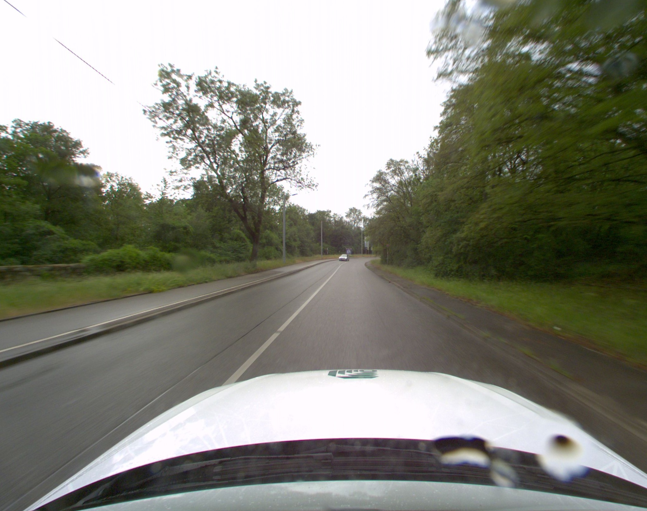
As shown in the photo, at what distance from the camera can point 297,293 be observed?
41.6 feet

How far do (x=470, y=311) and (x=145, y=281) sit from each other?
1288 cm

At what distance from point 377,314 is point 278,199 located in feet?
159

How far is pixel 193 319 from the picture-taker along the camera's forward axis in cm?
792

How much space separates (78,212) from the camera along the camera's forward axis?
1446 inches

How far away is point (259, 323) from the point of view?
731 cm

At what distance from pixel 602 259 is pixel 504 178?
12979 mm

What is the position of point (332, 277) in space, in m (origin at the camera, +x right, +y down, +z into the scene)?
(0.74, 1.63, 22.50)

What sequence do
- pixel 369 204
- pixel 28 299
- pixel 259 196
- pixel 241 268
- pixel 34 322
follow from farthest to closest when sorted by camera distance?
pixel 369 204
pixel 259 196
pixel 241 268
pixel 28 299
pixel 34 322

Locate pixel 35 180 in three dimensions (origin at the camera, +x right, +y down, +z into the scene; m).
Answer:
(-32.57, -8.45, 37.09)

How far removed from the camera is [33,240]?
24.7 meters

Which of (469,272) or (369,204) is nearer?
(469,272)

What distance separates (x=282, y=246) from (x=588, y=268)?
40.5m

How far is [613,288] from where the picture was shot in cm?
1094

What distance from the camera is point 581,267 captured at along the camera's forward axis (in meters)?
13.7

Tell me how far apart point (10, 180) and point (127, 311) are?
31296 mm

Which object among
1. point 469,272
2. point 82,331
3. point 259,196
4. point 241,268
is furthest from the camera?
point 259,196

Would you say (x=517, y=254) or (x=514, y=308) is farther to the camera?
(x=517, y=254)

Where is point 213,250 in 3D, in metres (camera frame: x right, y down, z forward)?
(-11.98, -0.51, 34.10)

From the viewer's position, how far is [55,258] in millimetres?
28079

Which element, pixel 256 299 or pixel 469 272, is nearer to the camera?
pixel 256 299

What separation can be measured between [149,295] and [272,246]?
33920mm

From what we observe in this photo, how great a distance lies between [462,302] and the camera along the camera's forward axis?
9004mm
